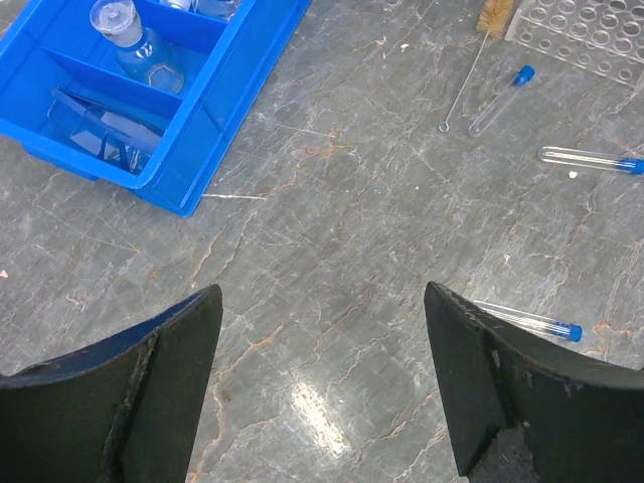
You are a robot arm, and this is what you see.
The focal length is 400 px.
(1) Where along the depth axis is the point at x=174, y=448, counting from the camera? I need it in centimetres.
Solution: 10.2 centimetres.
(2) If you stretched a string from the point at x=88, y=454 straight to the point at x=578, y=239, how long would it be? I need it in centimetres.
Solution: 36.5 centimetres.
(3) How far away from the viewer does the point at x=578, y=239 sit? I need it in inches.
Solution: 13.0 inches.
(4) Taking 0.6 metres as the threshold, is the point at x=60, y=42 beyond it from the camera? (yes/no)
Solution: No.
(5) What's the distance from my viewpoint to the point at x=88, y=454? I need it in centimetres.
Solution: 6.7 centimetres.
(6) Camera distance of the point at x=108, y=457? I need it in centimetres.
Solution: 7.3 centimetres.
